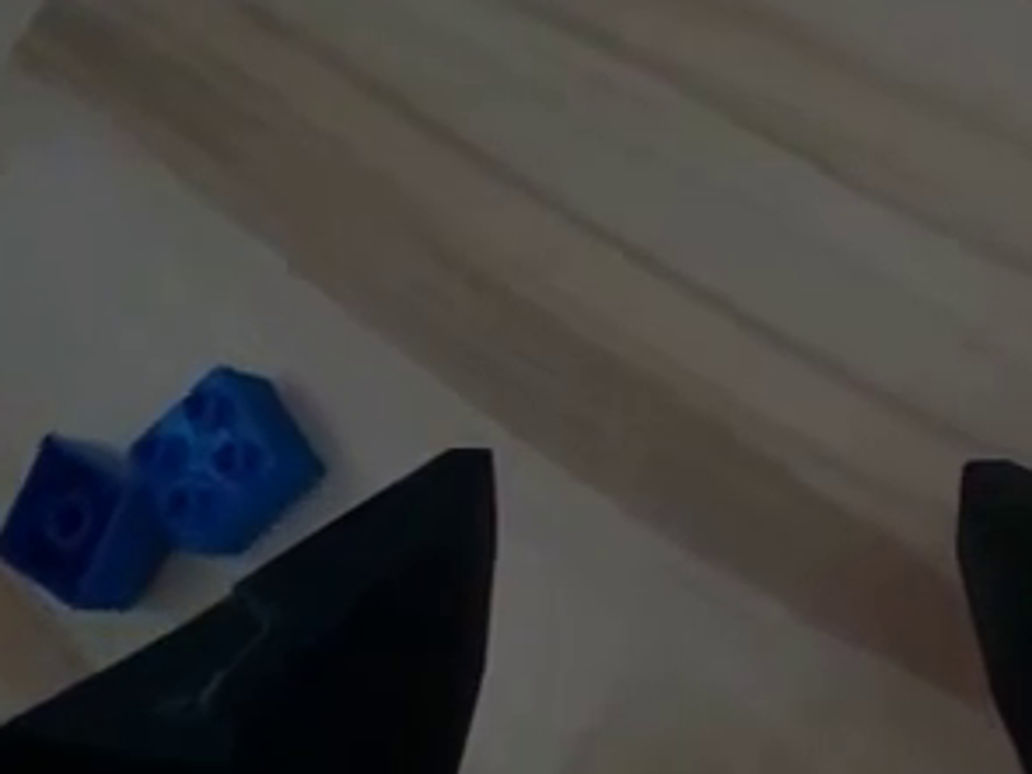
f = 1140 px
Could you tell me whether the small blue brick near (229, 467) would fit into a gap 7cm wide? yes
